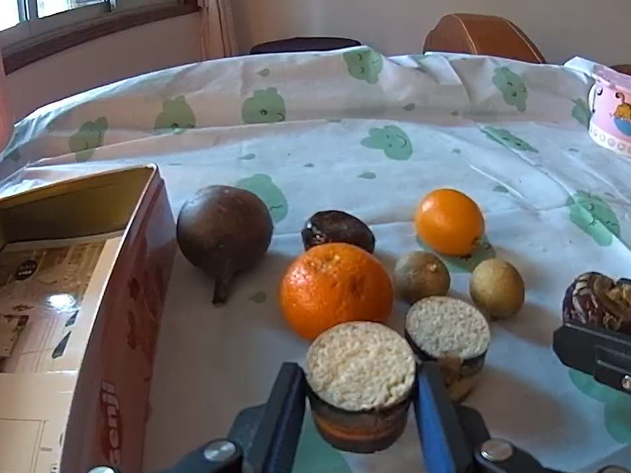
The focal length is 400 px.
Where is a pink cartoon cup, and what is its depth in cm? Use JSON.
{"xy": [625, 105], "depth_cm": 34.8}
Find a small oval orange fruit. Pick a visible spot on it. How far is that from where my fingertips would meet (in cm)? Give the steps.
Where the fingertips would meet: at (358, 377), depth ≈ 13.1 cm
Small oval orange fruit: at (448, 221), depth ≈ 20.9 cm
Ahead = object depth - fingertip depth = 20.9 - 13.1 = 7.8 cm
Right of the fingertips ≈ 4.8 cm
Down from the fingertips ≈ -6.1 cm
Straight-line distance = √(ahead² + right² + down²) = √(7.8² + 4.8² + (-6.1)²) = 11.0 cm
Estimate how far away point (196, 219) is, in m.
0.179
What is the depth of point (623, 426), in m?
0.134
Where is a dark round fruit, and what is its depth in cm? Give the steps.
Position in the image: (328, 227)
Edge pixels: (303, 228), (372, 232)
Span in pixels = √((372 - 303)² + (232 - 228)²) = 69 px
Actual span ≈ 3.6 cm
Depth = focal length · actual span / span in pixels = 400 · 3.6 / 69 = 20.9 cm
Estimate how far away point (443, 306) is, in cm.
15.2
